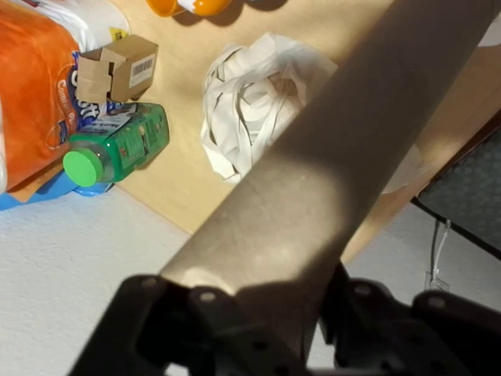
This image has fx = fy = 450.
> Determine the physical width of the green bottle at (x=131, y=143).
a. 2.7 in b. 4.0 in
b.
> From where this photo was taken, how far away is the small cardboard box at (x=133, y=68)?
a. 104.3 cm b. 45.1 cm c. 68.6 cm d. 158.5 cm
c.
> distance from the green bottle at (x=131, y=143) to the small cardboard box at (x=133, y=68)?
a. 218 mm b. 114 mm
b.
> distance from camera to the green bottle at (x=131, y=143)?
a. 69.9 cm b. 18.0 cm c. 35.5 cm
a.
